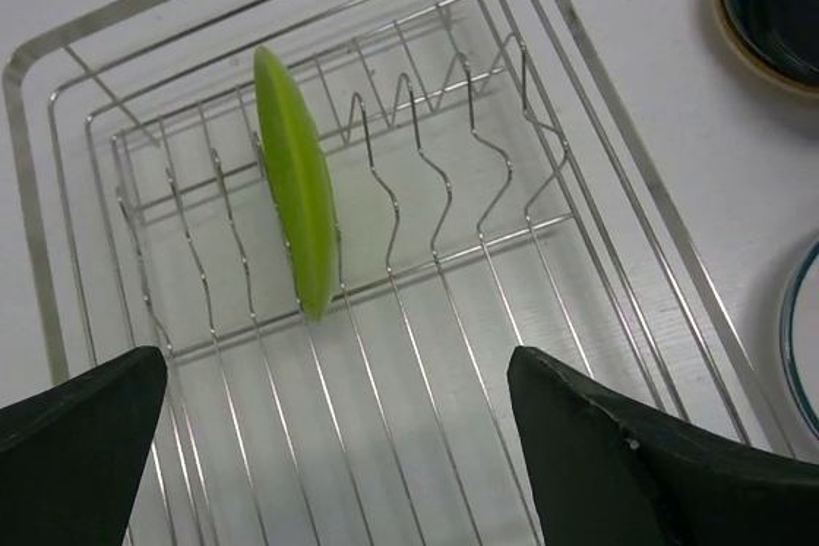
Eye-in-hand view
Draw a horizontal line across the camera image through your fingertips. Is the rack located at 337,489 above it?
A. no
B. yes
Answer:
A
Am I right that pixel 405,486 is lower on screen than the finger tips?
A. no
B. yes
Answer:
B
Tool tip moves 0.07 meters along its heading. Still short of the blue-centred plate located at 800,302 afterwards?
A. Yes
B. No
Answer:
A
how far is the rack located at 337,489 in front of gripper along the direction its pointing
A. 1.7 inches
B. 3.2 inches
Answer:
A
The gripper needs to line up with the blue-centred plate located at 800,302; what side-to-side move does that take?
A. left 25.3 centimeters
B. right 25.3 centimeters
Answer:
B
